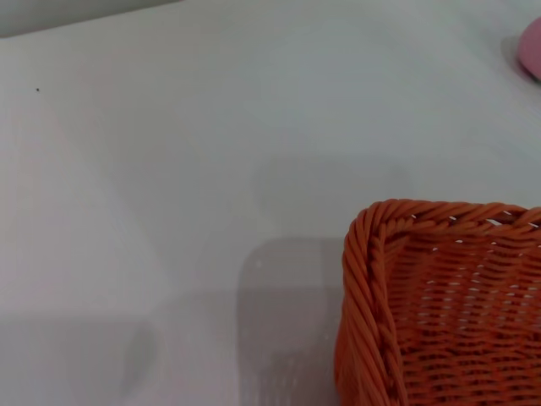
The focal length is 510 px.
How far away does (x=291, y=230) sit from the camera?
29.8 cm

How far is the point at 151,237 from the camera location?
0.282 m

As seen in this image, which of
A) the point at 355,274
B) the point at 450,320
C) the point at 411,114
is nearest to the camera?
the point at 355,274

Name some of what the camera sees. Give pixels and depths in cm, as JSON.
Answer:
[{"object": "orange basket", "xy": [439, 304], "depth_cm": 25.9}, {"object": "peach", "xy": [532, 46], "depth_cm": 38.1}]

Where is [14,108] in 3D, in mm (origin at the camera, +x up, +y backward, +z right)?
(58, -311, -150)

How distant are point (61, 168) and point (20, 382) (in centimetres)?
11.9

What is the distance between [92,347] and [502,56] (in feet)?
1.226

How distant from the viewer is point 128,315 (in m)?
0.257

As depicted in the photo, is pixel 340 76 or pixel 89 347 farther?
pixel 340 76

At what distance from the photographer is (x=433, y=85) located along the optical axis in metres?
0.385

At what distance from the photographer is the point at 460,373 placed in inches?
10.02

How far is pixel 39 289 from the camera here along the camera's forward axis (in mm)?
257

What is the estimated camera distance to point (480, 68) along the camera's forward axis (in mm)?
406

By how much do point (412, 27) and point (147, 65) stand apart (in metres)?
0.216

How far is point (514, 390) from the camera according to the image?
257 mm

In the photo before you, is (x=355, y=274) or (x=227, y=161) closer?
(x=355, y=274)

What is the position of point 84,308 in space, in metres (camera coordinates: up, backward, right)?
(-0.051, -0.255, -0.089)

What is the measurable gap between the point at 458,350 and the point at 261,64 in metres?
0.226
